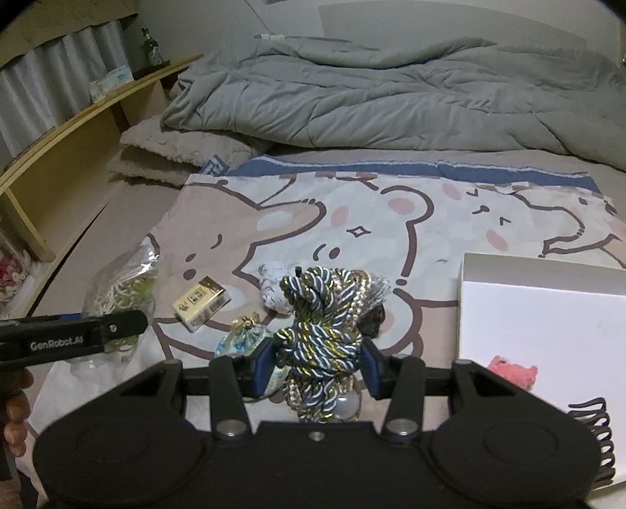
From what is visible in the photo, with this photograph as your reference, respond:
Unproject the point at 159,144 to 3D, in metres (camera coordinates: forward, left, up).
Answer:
(0.638, 0.427, 0.340)

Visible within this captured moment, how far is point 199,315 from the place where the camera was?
1.202 ft

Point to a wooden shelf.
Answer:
(78, 132)

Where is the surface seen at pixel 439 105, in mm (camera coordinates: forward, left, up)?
(591, -295, 412)

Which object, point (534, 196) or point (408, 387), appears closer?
point (408, 387)

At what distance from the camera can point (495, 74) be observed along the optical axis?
623 mm

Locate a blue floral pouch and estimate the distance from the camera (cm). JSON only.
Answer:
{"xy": [245, 338], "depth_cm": 29.0}

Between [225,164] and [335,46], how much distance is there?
622 millimetres

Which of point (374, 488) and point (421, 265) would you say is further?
point (421, 265)

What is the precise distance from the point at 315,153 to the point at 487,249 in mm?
485

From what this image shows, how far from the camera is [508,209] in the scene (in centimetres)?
42.2

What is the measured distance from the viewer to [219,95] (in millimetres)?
611

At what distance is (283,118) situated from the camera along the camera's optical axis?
0.635 metres

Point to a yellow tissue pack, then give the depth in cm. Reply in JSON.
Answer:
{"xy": [201, 303], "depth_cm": 37.2}

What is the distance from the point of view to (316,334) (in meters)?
0.124

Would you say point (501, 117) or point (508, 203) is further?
point (501, 117)

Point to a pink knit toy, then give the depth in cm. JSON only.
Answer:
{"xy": [513, 371], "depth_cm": 21.0}

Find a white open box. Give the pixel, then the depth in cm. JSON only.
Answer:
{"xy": [539, 313], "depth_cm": 28.4}

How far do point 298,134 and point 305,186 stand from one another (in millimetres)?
220

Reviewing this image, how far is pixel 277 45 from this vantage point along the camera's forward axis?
2.406 ft

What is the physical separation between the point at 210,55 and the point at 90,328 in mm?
1033

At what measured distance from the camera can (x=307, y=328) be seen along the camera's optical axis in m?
0.126
